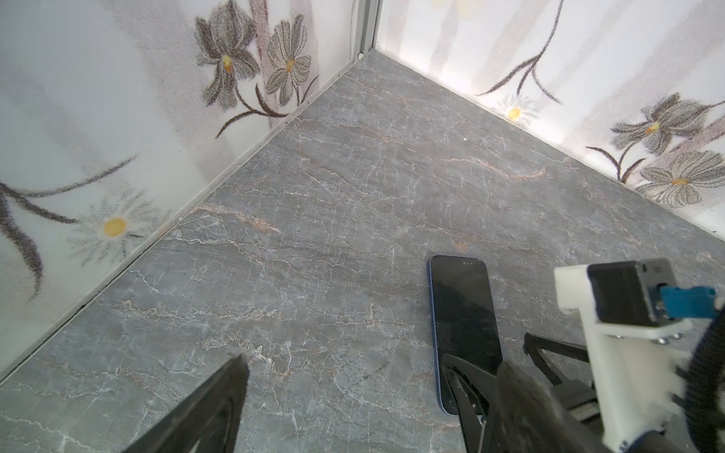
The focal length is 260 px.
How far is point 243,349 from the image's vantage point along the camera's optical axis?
0.240m

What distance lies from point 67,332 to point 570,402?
38.4 cm

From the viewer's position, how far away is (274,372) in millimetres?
235

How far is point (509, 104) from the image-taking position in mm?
468

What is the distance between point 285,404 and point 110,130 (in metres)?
0.268

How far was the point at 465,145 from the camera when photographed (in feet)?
1.325

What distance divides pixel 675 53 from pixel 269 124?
22.54 inches

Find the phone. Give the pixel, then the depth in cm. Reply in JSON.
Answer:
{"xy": [462, 316], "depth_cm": 27.3}

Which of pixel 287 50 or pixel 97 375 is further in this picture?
pixel 287 50

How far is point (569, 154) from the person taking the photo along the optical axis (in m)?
0.471

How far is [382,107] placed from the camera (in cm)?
41.3

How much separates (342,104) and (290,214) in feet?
0.651

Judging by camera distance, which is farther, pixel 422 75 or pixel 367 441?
pixel 422 75

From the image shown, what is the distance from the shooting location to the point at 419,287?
0.951 ft

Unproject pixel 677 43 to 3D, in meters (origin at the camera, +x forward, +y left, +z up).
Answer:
(0.321, -0.416, 0.227)

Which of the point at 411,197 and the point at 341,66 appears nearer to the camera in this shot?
the point at 411,197

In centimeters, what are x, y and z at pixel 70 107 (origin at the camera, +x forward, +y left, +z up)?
(20.1, 21.8, 8.3)

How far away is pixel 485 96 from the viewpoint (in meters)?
0.478
